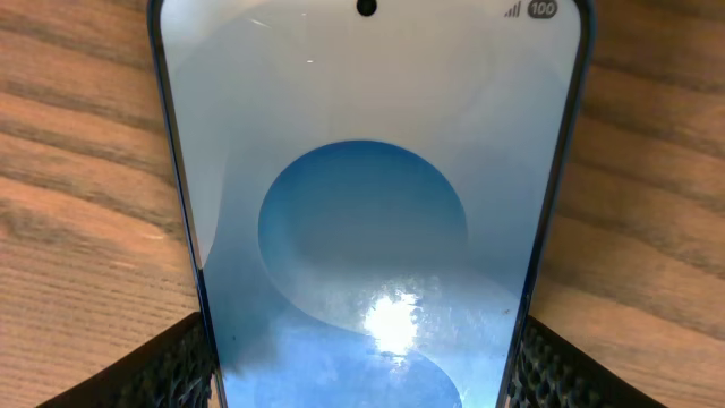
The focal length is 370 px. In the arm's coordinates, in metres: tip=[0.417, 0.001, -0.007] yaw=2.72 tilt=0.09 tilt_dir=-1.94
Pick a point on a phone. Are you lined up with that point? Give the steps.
Phone: pixel (370, 115)
Where the gripper would land: (361, 334)
Offset right in the image ~ 0.002 m
Offset up in the image ~ 0.057 m
Image right, in the arm's axes = (cos(yaw), sin(yaw)) = (cos(2.72), sin(2.72)) = (-0.912, 0.409)
Image up, in the arm's axes = (-sin(yaw), cos(yaw)) = (-0.409, -0.912)
Move = offset right * image right + offset up * image up = 0.002 * (-0.912, 0.409) + 0.057 * (-0.409, -0.912) = (-0.025, -0.051) m
New position = tip + move = (0.417, 0.001) + (-0.025, -0.051) = (0.392, -0.050) m
Distance to move = sqrt((-0.025)**2 + (-0.051)**2) = 0.057 m
Lined up (within 0.02 m)? 0.057 >= 0.02, so no
